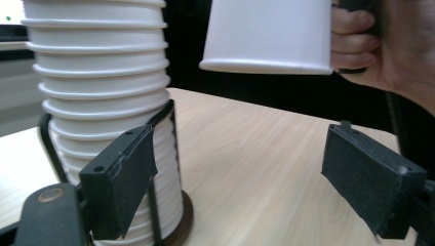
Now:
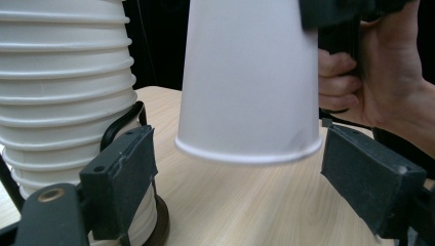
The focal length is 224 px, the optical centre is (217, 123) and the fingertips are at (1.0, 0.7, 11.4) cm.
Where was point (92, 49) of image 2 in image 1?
[137, 51]
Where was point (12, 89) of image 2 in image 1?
[72, 86]
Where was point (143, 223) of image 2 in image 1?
[169, 215]
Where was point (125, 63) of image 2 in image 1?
[162, 63]
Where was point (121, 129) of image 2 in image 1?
[158, 124]
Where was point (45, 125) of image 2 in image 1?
[96, 118]
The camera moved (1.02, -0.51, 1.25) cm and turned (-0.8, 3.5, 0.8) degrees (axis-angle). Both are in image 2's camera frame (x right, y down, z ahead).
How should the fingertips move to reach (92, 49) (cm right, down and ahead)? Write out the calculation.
In image 1: (137, 51)
Lens distortion: small
Without the rotation = (137, 51) rotated by (0.8, -3.5, -0.8) degrees = (120, 47)
Parallax in x = 120 - 92 = 28 px
Pixels from centre = 120 - 217 = -97 px
Depth = (focal length · move right - pixels from centre · move ahead) / parallax = (224 · 1.02 - (-97) · 1.25) / 28 = (228.48 - (-121.25)) / 28 = 349.73 / 28 = 12.5 cm
Right of the camera = (x - centre x) · depth / focal length = (92 - 217) · 12.5 / 224 = -7.0 cm
Down from the camera = (y - centre y) · depth / focal length = (49 - 123) · 12.5 / 224 = -4.1 cm
From the fingertips = (right, down, depth) - fingertips = (-7.0, -4.1, 12.5) - (1.0, 0.7, 11.4) = (-8.0, -4.8, 1.1) cm
Between the fingers? no
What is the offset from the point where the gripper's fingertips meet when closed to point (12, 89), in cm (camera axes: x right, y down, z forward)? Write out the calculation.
In image 1: (72, 86)
Lens distortion: small
Without the rotation = (72, 86) rotated by (0.8, -3.5, -0.8) degrees = (51, 83)
Parallax in x = 51 - 12 = 39 px
Pixels from centre = 51 - 217 = -166 px
Depth = (focal length · move right - pixels from centre · move ahead) / parallax = (224 · 1.02 - (-166) · 1.25) / 39 = (228.48 - (-207.5)) / 39 = 435.98 / 39 = 11.2 cm
Right of the camera ≈ -10.4 cm
Down from the camera ≈ -1.7 cm
From the fingertips = (right, down, depth) - fingertips = (-10.4, -1.7, 11.2) - (1.0, 0.7, 11.4) = (-11.4, -2.4, -0.2) cm
Between the fingers? no
